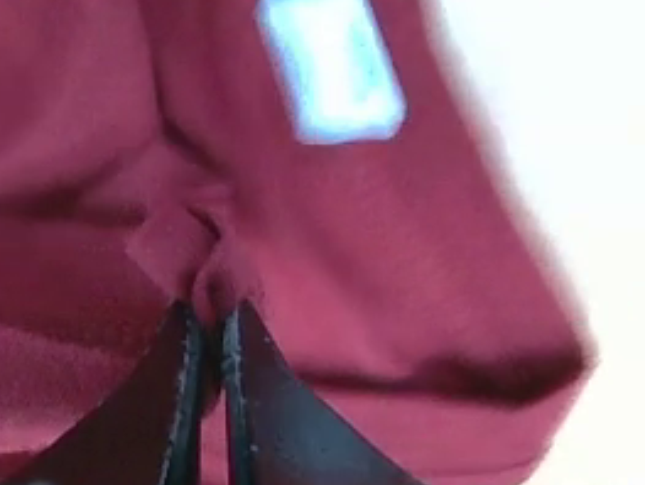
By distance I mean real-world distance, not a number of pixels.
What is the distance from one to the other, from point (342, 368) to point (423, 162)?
0.148 ft

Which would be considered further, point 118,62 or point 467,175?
point 467,175

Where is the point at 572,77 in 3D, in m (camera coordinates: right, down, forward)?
(0.047, -0.031, 0.182)

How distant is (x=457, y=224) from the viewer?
7.36 inches

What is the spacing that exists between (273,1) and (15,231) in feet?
0.20

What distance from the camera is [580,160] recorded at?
0.630ft

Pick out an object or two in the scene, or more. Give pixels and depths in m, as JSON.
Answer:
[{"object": "small white label", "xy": [327, 52], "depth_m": 0.165}]

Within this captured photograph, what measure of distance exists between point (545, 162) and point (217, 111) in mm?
67

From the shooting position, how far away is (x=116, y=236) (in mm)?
172

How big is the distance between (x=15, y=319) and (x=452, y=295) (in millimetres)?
85

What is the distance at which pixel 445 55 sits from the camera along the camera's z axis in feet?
0.56

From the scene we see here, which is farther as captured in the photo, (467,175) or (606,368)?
(606,368)

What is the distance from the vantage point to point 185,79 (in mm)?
162

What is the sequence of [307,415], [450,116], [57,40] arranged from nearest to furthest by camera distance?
[307,415]
[57,40]
[450,116]

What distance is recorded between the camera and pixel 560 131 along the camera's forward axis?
0.19 meters

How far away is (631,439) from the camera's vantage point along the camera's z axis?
0.769 ft

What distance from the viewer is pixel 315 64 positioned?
6.50 inches

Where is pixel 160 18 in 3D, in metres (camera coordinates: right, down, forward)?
(-0.027, -0.038, 0.157)
